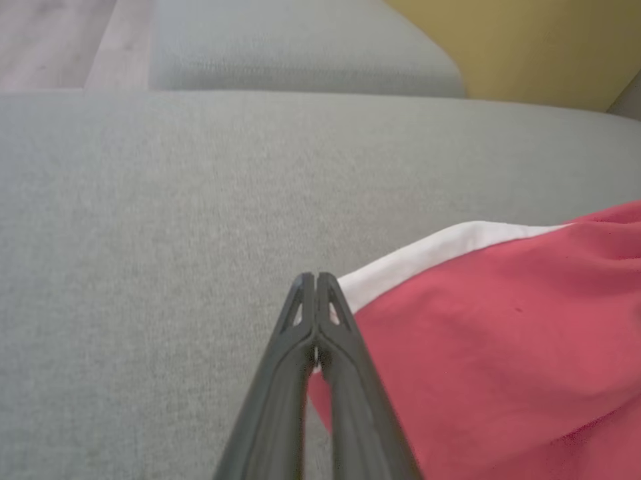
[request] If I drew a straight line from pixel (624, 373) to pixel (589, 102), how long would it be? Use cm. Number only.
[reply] 73.5
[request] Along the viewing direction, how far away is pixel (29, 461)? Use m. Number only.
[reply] 0.117
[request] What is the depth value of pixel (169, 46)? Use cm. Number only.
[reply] 49.0
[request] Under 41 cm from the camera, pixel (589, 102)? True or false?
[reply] false
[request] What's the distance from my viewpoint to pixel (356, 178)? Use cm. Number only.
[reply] 25.9
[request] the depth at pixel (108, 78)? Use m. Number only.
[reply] 1.043
